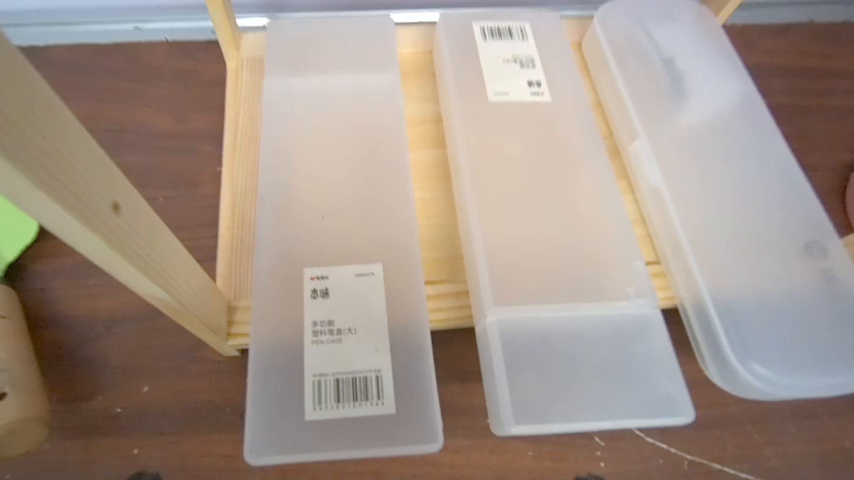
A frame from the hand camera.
Query: Work out how long the frosted case at pixel <788, 331> is. I need it in centimeters. Return JSON.
Result: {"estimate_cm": 21.5}
Query: narrower than 1 cm, the white label at pixel <347, 323>? Return JSON.
Result: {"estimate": false}
Query: Measure the straight-line distance from the frosted case at pixel <788, 331> to the white label at pixel <347, 323>. I need it in centimeters. Return JSON.
Result: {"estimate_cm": 19.0}
